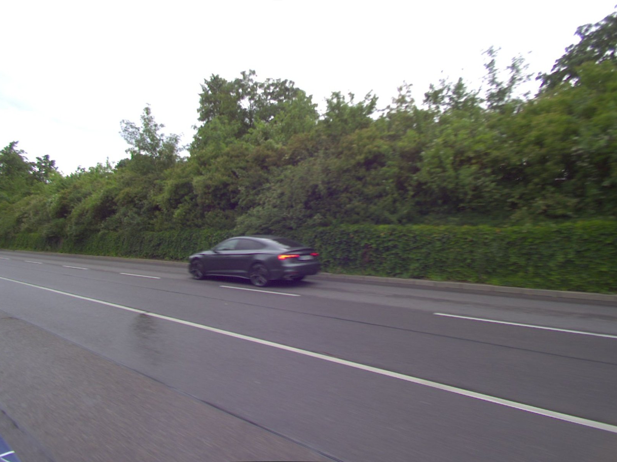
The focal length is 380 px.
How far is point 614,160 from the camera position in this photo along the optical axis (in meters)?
9.45

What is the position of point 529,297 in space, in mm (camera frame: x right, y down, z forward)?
(4942, 1443, 9044)

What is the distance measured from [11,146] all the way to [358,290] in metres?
59.7

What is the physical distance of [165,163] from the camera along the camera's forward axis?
75.8 feet

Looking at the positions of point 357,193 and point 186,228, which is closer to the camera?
point 357,193

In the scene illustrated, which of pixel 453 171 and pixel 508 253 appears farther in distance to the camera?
pixel 453 171

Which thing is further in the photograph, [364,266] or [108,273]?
[108,273]

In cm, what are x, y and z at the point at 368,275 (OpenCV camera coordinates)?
(182, 132, 1194)

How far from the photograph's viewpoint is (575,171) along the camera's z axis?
35.2ft

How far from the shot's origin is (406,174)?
13050 mm

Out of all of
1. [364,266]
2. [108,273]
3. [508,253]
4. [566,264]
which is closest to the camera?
[566,264]

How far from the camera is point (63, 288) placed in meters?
10.8

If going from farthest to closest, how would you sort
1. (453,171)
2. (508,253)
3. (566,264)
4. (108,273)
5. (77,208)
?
(77,208) > (108,273) > (453,171) > (508,253) > (566,264)

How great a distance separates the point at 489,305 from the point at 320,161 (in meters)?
8.38

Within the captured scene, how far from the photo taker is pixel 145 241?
20.6 meters

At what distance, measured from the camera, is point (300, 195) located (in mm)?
15584

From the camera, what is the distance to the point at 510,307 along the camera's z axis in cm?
771

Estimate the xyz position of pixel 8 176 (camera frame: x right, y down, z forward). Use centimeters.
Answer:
(-4075, -727, 4934)

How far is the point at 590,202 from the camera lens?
32.6ft

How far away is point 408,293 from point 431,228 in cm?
273

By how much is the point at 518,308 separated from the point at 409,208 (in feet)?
18.6

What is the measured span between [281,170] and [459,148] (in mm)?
7185

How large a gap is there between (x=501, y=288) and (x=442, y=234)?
216 centimetres
